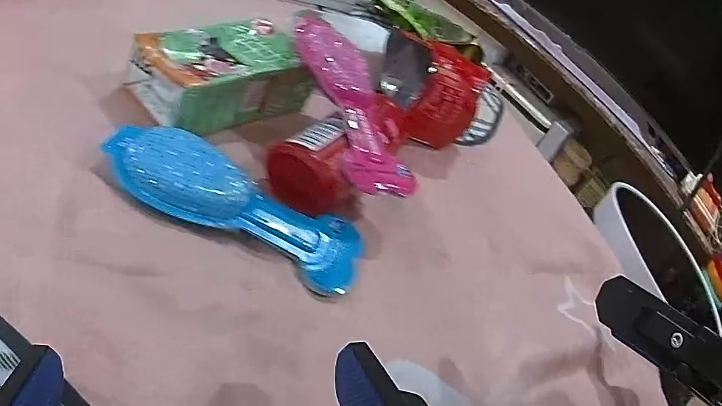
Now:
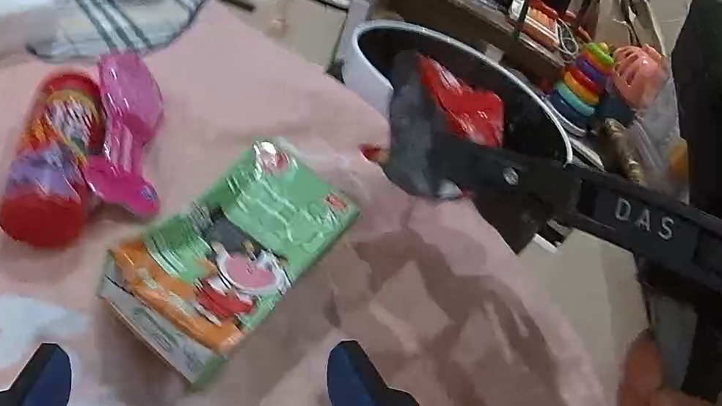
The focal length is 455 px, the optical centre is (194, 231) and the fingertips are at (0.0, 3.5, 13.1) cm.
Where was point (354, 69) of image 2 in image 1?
[609, 224]
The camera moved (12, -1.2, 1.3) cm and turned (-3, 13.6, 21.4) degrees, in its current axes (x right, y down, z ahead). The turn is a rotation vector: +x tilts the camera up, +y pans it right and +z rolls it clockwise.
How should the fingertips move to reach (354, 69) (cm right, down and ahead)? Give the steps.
Same point in image 1: (609, 224)
Lens distortion: too large to triangulate
Depth by eye ≈ 28.8 cm
Right of the camera ≈ 11.1 cm
Down from the camera ≈ -11.3 cm
From the fingertips = (right, down, depth) − fingertips = (11.1, -11.3, 28.8) − (0.0, 3.5, 13.1) = (11.1, -14.8, 15.7) cm
Between the fingers? no
